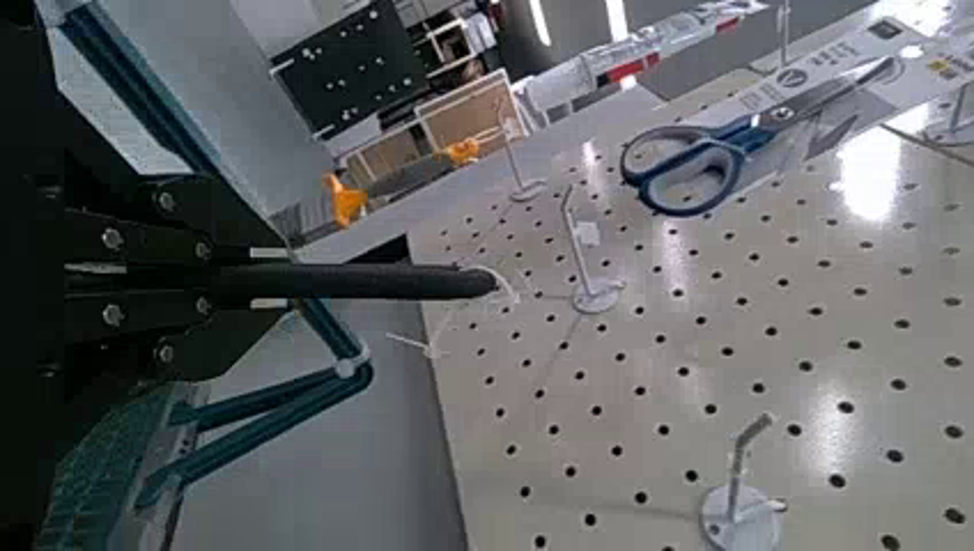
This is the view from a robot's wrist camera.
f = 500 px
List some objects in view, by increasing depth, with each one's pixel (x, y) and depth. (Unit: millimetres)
white cable tie: [345, 368]; 238 mm
blue scissors: [724, 150]; 295 mm
black pegboard panel: [364, 63]; 4259 mm

